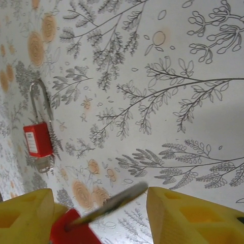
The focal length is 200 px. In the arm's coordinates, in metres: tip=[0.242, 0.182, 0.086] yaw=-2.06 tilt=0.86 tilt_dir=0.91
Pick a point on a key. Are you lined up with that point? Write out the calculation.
Key: pixel (78, 230)
Where the gripper would land if it went straight down: (178, 150)
Offset right in the picture ≈ -0.017 m
Offset up in the picture ≈ -0.030 m
Picture right, in the arm's axes = (cos(yaw), sin(yaw)) = (cos(-2.06), sin(-2.06)) = (-0.470, -0.883)
Picture up, in the arm's axes = (-sin(yaw), cos(yaw)) = (0.883, -0.470)
Move = offset right · picture right + offset up · picture up = -0.017 · (-0.470, -0.883) + (-0.030) · (0.883, -0.470) = (-0.018, 0.029) m
Goal = tip + move = (0.242, 0.182) + (-0.018, 0.029) = (0.224, 0.211) m
Length of the move = √((-0.018)² + 0.029²) = 0.034 m
Lined up (within 0.02 m)? 0.034 ≥ 0.02, so no
